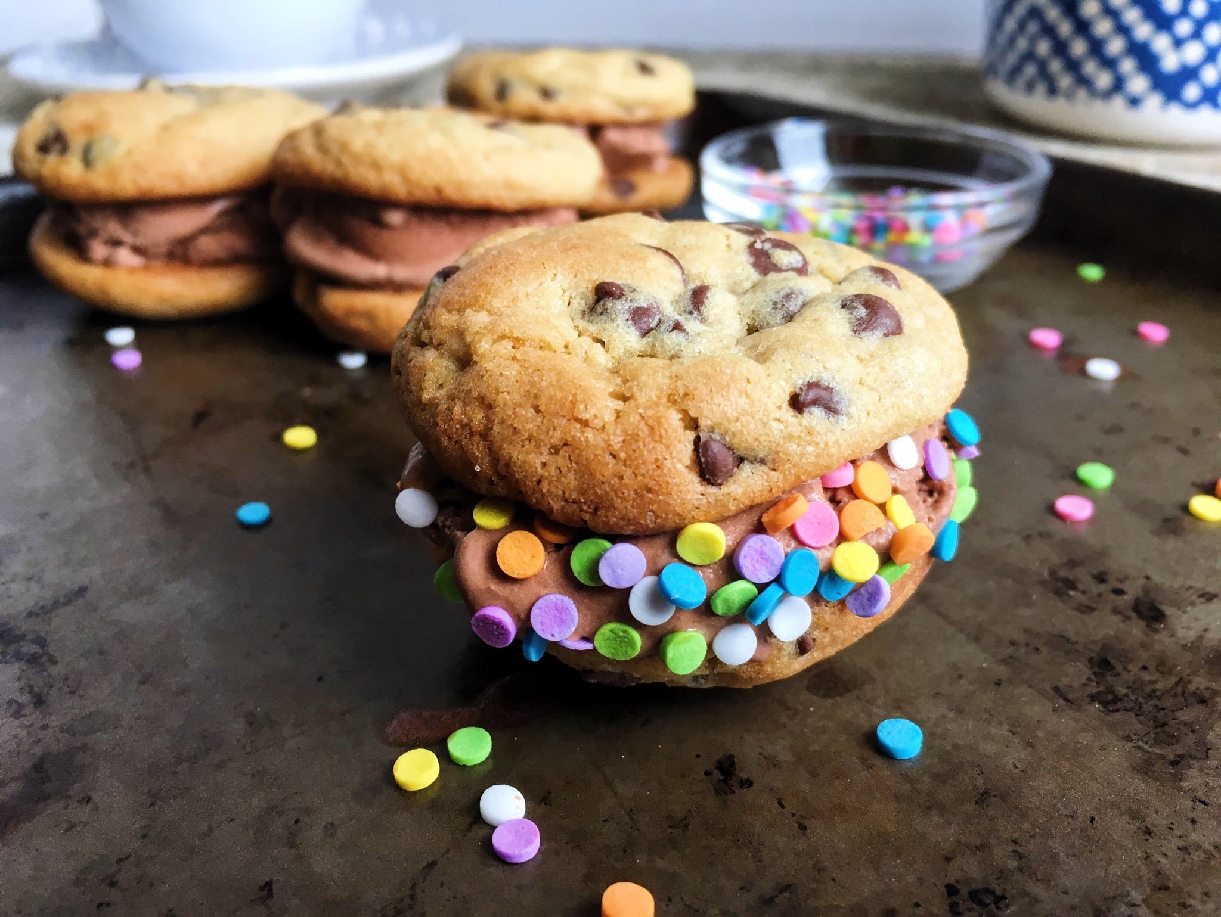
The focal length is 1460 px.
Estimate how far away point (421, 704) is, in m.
0.213
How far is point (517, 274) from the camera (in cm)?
20.5
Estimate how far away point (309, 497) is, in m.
0.263
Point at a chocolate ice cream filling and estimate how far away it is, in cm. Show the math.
Pixel: (658, 550)
Endpoints: (453, 569), (947, 515)
Size in pixels = √((947 − 453)² + (569 − 515)²) = 497 px
Real size ≈ 6.6 cm
Depth = focal length × real size ÷ size in pixels = 1460 × 6.6 ÷ 497 = 19.4 cm
